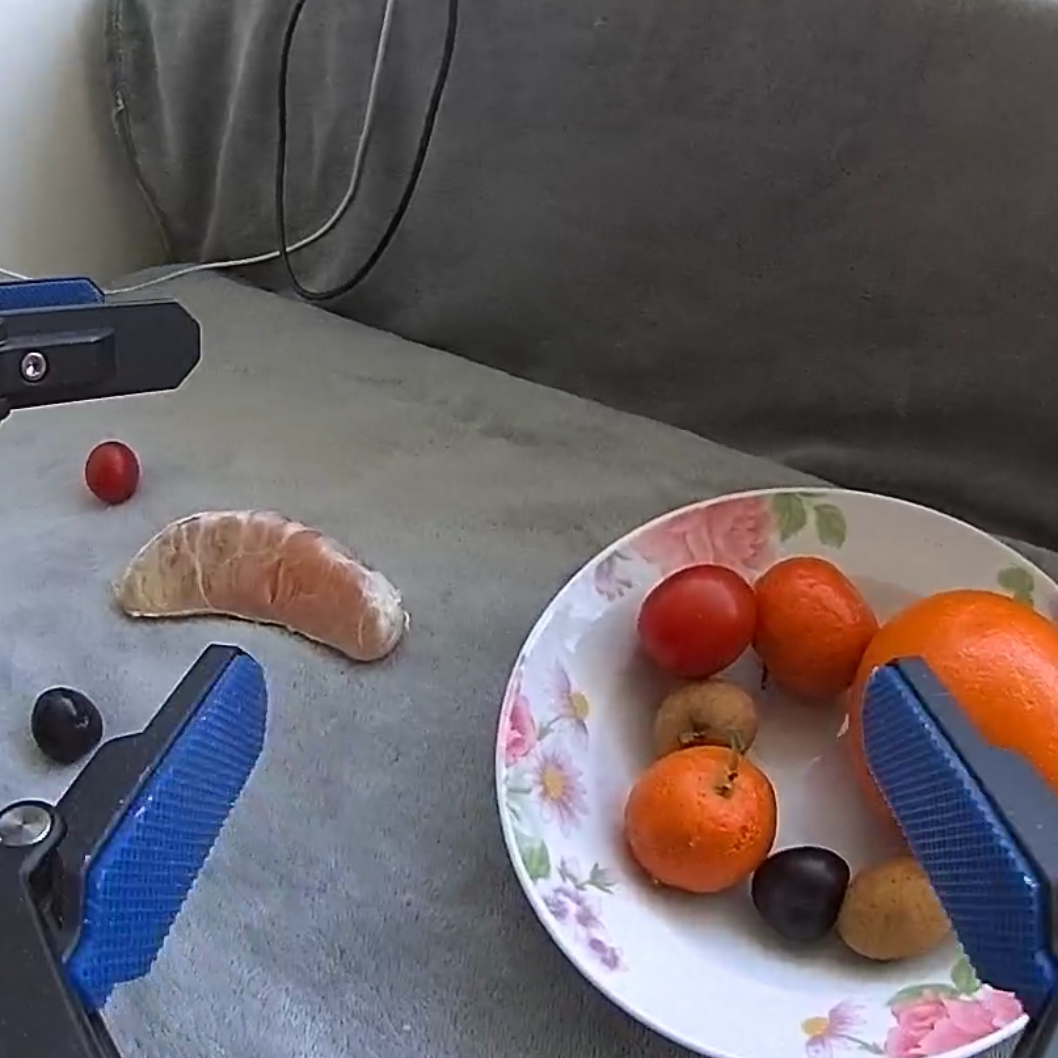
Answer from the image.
**Question:** From the camera's viewpoint, would 'go left of the red tomato near column 700, row 615' be a good hint for finding the long curved peeled citrus segment?
**Answer:** Yes.

**Question:** Exchanging the red tomato near column 700, row 615 with the long curved peeled citrus segment, does the long curved peeled citrus segment travel toward the image's right or left side?
**Answer:** Right.

**Question:** In a NumPy image array indexed as img[row, col] with row 0 at the top, is the row index of the long curved peeled citrus segment smaller than that of the small black round fruit near column 796, row 886?
**Answer:** Yes.

**Question:** Using a camera frame where z increases straight out from the lens, is the z value of the small black round fruit near column 796, row 886 smaller than that of the long curved peeled citrus segment?
**Answer:** Yes.

**Question:** Moving sideways at a steady speed, the small black round fruit near column 796, row 886 would exit the picture slowest by heading which way, right or left?
**Answer:** Left.

**Question:** Where would you grab the small black round fruit near column 796, row 886, its right or left side, to pull it out toward the nearest side edge of the image?
**Answer:** Right.

